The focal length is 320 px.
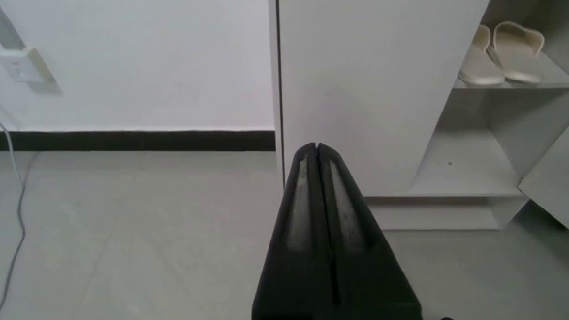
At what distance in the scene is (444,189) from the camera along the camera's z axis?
2.069 ft

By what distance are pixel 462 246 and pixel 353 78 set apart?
20.41 inches

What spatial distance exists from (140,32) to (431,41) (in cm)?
56.8

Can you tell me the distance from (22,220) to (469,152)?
3.420ft

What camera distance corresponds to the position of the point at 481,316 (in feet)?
2.02

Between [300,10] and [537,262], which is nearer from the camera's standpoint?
[300,10]

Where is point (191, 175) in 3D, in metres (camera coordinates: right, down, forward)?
(-0.241, 0.039, 0.820)

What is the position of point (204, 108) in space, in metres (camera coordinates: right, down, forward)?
(-0.199, -0.128, 0.787)

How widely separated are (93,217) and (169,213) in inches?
7.05

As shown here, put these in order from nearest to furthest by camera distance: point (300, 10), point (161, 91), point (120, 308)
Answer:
point (300, 10), point (120, 308), point (161, 91)

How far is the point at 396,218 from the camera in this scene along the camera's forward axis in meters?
0.73

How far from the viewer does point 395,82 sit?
439mm

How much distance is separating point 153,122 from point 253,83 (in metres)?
0.29

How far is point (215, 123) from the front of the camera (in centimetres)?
81.7

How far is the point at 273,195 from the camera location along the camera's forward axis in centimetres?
77.9

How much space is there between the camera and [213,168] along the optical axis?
0.83 metres

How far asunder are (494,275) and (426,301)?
17.2 centimetres

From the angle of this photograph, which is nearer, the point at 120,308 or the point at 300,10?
the point at 300,10

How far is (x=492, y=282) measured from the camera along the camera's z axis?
65.5 cm

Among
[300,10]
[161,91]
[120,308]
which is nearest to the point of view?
[300,10]

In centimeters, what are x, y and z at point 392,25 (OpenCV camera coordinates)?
(13.0, -16.3, 38.3)

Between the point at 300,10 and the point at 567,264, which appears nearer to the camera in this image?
the point at 300,10

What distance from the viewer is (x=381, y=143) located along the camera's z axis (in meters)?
0.52
